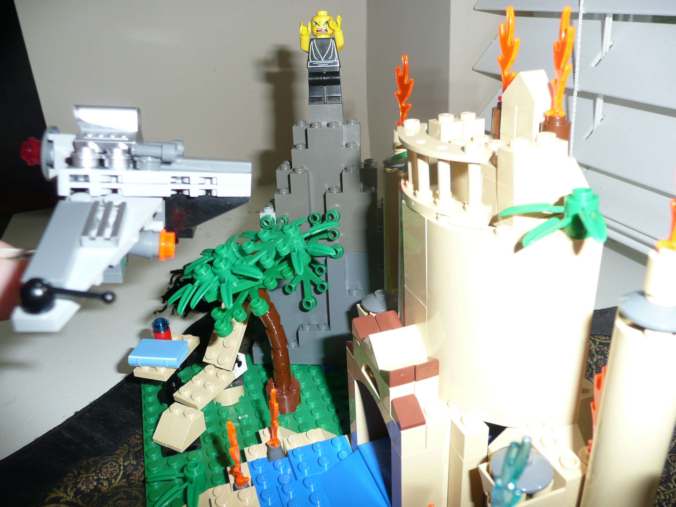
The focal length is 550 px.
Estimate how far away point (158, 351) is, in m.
0.269
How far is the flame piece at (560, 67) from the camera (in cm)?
14.2
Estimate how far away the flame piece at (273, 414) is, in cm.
21.2
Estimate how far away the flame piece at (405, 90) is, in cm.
22.0
